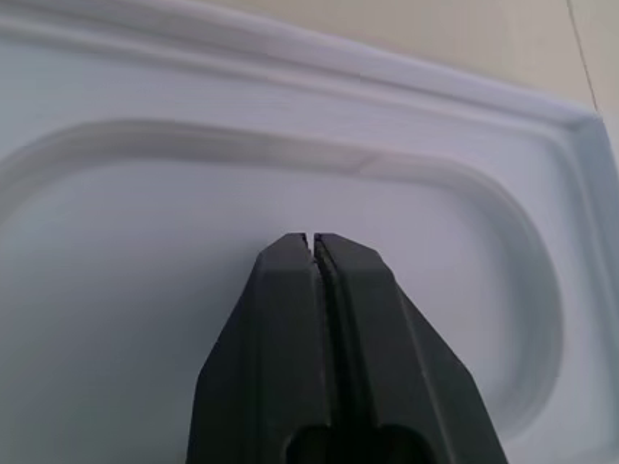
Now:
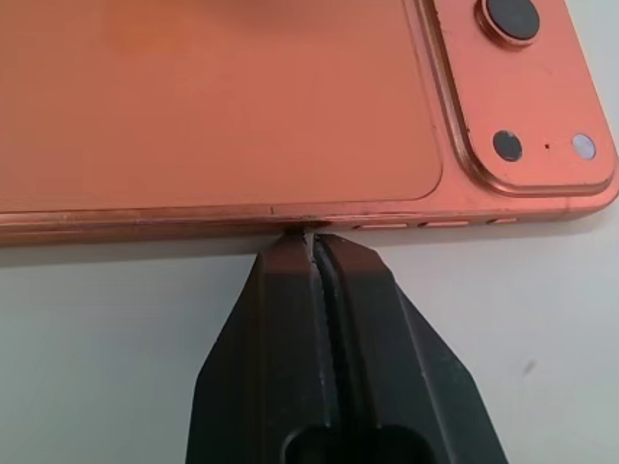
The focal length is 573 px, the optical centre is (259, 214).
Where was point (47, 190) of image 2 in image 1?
out of view
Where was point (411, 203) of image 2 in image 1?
out of view
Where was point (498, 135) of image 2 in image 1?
out of view
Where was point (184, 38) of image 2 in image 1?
out of view
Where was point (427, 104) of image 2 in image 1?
out of view
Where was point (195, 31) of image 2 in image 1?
out of view
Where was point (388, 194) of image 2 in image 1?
out of view
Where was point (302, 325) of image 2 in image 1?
on the gripper
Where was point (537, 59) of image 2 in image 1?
out of view
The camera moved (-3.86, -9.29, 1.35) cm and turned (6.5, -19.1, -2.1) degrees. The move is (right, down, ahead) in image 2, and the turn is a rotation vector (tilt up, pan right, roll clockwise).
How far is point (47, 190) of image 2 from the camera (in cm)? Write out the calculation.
Same point in image 1: out of view, so can't triangulate
Estimated depth: about 8.4 cm
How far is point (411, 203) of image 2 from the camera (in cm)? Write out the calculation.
Same point in image 1: out of view, so can't triangulate
Estimated depth: about 9.9 cm
